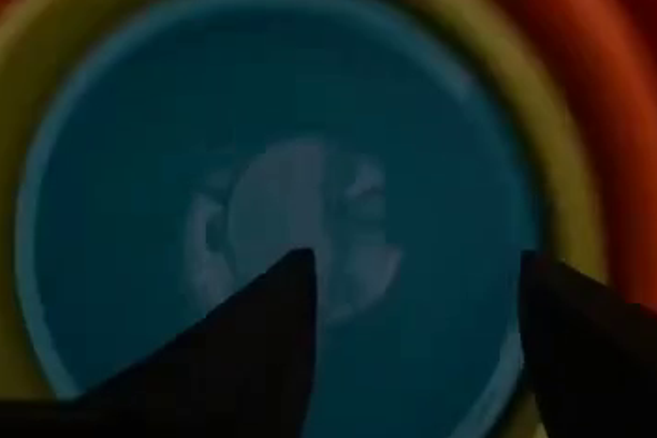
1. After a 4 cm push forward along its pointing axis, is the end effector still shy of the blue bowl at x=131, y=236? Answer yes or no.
yes
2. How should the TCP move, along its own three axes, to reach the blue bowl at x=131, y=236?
8.5 cm left, 3.7 cm down, 8.3 cm forward
